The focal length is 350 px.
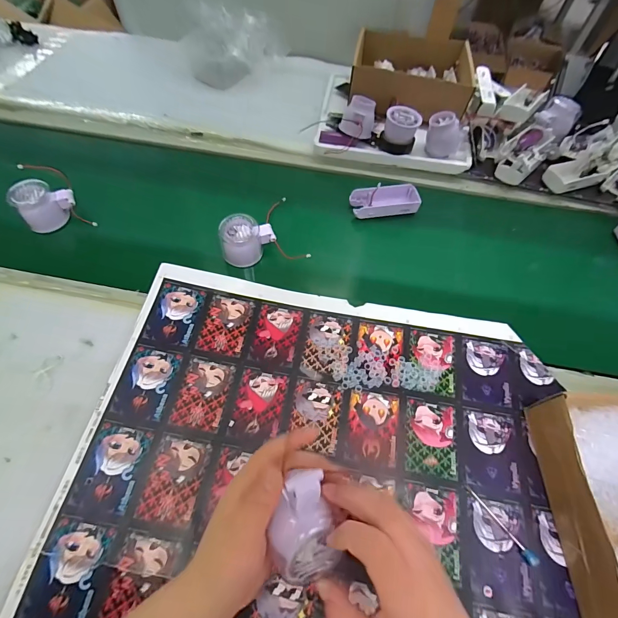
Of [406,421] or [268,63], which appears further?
[268,63]

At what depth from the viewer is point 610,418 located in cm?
37.2

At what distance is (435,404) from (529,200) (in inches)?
16.74

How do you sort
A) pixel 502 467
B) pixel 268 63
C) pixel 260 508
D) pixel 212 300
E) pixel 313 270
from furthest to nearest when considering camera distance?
pixel 268 63 → pixel 313 270 → pixel 212 300 → pixel 502 467 → pixel 260 508

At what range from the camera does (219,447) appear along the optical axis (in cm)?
38.3

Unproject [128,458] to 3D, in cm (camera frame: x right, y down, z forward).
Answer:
(-19.3, 15.9, 37.2)

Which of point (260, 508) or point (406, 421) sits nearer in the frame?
point (260, 508)

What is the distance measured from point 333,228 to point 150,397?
36.8cm

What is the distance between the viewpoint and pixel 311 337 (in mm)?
451

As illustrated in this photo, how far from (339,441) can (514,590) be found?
0.207 metres

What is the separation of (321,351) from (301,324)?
0.149 ft

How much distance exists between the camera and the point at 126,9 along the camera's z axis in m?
0.781

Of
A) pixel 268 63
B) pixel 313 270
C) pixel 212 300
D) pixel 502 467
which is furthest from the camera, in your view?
pixel 268 63

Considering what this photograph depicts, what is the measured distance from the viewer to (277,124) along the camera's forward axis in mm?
796

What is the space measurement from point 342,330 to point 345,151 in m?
0.340

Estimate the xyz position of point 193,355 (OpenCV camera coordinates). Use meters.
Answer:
(-0.141, 0.057, 0.430)

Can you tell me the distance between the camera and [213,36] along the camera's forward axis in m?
0.696

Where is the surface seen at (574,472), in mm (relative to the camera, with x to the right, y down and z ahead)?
(249, 154, 328)

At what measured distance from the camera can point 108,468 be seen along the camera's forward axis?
0.365 meters

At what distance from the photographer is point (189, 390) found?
411mm

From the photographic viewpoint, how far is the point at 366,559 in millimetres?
224

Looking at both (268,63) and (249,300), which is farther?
(268,63)

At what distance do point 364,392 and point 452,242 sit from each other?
0.288m
